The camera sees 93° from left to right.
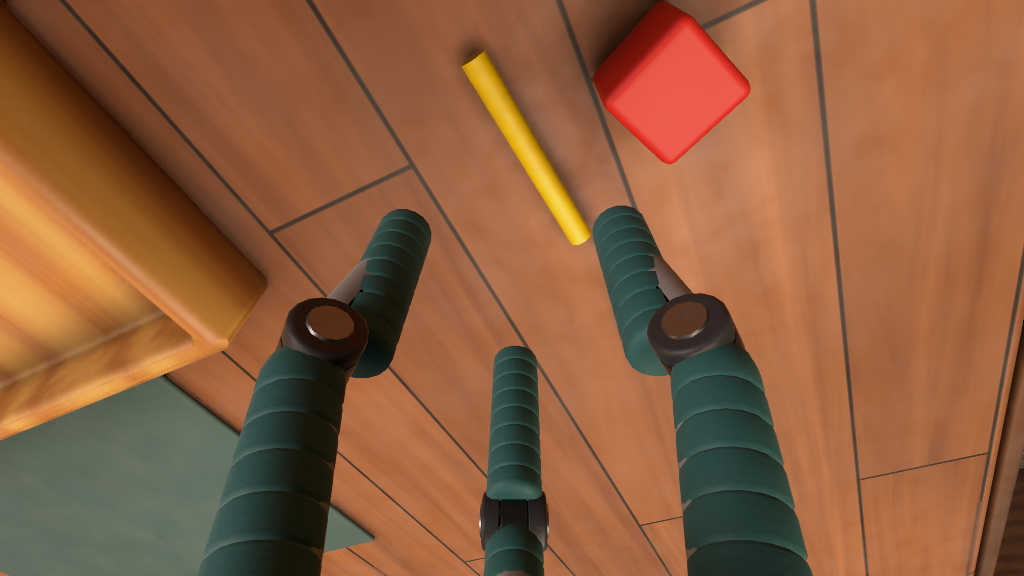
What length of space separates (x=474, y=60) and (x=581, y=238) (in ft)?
0.318

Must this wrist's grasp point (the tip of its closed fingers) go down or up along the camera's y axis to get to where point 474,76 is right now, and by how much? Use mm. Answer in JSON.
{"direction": "up", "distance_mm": 91}

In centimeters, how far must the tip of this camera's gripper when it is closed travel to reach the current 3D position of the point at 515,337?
17.6

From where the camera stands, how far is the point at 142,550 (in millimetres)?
474

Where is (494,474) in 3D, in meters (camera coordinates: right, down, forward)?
(-0.004, 0.046, 0.121)

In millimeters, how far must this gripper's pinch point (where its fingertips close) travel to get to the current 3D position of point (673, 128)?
103

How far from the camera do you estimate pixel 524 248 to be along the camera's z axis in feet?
0.868

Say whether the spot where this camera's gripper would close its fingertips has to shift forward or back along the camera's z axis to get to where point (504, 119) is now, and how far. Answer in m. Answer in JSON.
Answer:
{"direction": "forward", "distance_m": 0.081}

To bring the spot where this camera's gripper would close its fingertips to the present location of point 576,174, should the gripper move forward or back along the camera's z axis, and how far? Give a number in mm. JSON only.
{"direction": "forward", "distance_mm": 108}

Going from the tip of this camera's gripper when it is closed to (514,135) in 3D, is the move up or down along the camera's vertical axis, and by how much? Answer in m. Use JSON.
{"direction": "up", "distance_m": 0.071}

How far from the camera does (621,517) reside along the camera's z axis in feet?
1.419

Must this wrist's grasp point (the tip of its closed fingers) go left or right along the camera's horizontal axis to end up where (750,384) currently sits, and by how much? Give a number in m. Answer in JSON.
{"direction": "right", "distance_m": 0.035}

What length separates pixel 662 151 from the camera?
0.622ft

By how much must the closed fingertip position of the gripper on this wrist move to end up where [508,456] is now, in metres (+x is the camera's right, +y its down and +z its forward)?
(-0.001, 0.038, -0.007)

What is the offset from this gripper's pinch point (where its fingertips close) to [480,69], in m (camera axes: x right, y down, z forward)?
(-0.013, -0.093, 0.069)

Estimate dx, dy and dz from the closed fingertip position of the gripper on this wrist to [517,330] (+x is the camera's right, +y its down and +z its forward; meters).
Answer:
(0.003, 0.022, 0.171)

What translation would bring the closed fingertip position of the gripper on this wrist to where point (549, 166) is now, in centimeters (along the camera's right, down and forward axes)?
(1.7, -6.0, 9.7)

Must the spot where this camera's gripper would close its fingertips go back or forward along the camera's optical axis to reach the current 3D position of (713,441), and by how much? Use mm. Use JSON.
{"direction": "back", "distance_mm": 64}
